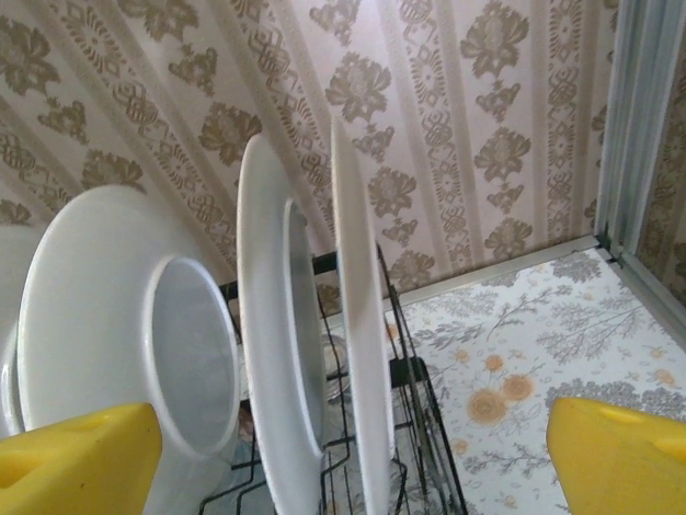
Prompt: I'd like to know which is nearer the camera: the point at (x=20, y=457) or the point at (x=638, y=157). Return JSON.
Response: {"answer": "point at (x=20, y=457)"}

Prompt: How big is the depth gap between the point at (x=458, y=357) and the point at (x=372, y=13) (cm)? Return JSON.
Response: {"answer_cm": 12.5}

Prompt: Say the depth of the point at (x=258, y=67). (in cm) Return JSON.
Response: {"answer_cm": 40.9}

Prompt: Estimate the camera's range to the point at (x=72, y=122). (in cm) Return JSON.
Response: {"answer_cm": 42.2}

Prompt: What's the camera depth reading for the point at (x=263, y=219) (cm)? Return JSON.
Response: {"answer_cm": 16.9}

Prompt: The point at (x=263, y=219) and the point at (x=372, y=13): distance (cm)? Return JSON.
Response: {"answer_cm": 31.0}

